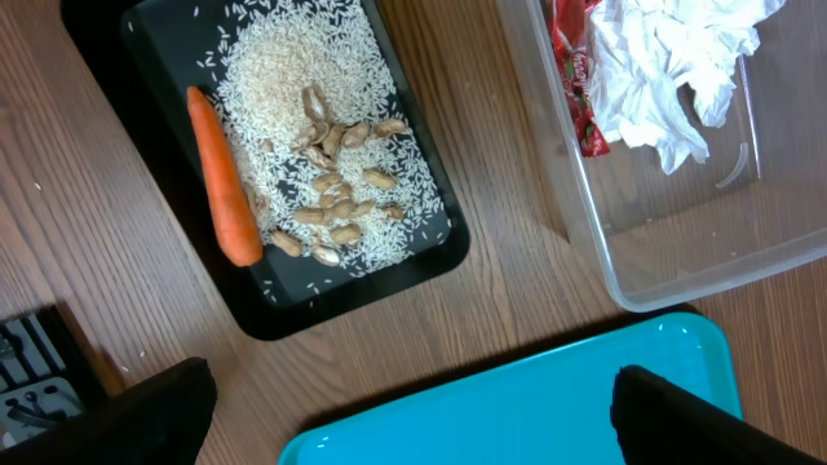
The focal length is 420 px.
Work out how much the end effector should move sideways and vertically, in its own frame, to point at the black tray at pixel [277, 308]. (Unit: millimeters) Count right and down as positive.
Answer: -116, +139
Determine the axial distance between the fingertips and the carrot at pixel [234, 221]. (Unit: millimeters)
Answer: 209
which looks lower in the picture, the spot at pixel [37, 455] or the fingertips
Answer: the spot at pixel [37, 455]
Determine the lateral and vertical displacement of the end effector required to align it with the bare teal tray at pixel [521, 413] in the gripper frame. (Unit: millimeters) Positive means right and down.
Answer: +97, +246
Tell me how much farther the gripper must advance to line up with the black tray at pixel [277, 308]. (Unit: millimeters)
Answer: 218
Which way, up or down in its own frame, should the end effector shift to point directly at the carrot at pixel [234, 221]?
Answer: down
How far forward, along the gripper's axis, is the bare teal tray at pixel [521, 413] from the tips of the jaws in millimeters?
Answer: 202
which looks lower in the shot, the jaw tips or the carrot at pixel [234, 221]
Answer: the jaw tips
